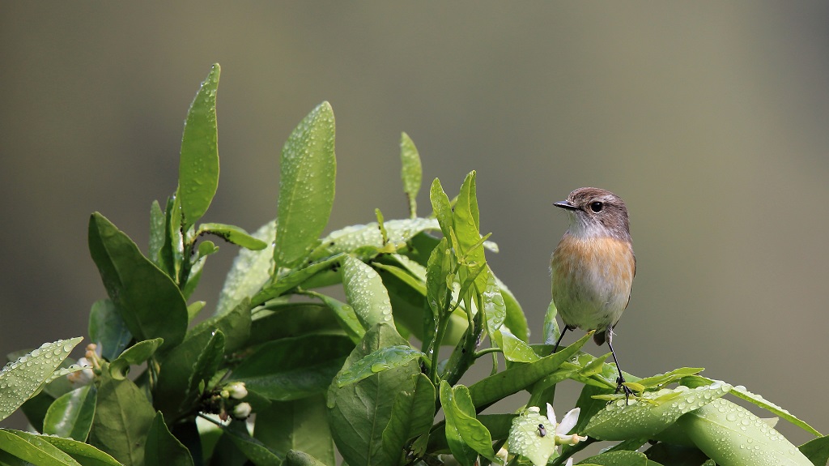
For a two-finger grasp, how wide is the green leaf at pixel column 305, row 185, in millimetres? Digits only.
27

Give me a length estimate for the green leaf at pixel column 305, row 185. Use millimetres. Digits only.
84

